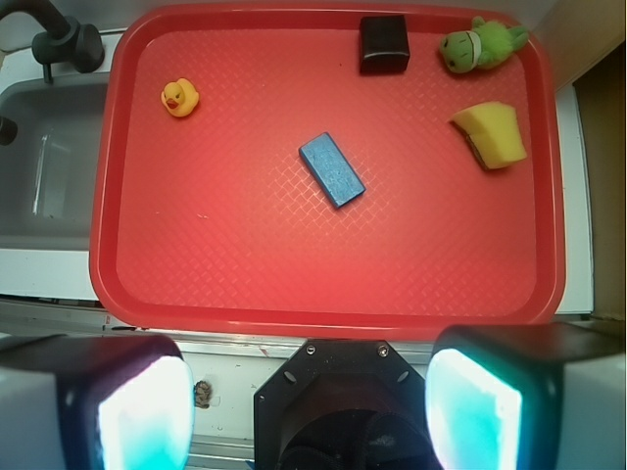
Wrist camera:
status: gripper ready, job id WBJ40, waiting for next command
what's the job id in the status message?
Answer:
WBJ40
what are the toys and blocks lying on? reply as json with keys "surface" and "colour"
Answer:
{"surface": "tray", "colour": "red"}
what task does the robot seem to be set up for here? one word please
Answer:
picking
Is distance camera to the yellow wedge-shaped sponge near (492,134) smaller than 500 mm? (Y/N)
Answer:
Y
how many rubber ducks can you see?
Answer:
just one
